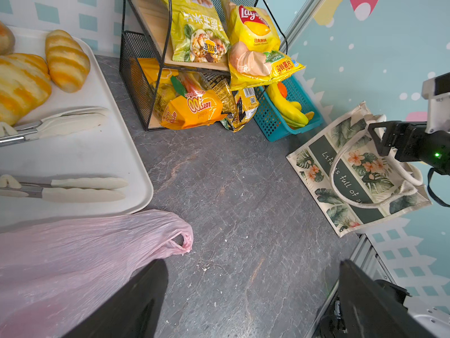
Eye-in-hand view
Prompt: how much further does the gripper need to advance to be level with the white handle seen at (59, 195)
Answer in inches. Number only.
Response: 6.1

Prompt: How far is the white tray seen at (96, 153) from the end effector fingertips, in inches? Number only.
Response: 14.3

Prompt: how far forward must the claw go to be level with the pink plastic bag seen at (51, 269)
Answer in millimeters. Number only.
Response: 92

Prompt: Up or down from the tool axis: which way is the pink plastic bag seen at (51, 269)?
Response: down

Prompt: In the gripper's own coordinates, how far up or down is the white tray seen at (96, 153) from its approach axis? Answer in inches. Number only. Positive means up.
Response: -1.8

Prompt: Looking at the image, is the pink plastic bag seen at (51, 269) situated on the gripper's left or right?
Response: left

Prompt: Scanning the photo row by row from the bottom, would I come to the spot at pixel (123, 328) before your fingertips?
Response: yes

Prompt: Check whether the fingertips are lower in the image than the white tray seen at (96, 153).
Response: yes

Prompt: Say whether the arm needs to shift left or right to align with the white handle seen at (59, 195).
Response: left

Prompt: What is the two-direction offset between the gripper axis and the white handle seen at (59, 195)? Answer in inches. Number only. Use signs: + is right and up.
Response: [-10.3, -2.6]

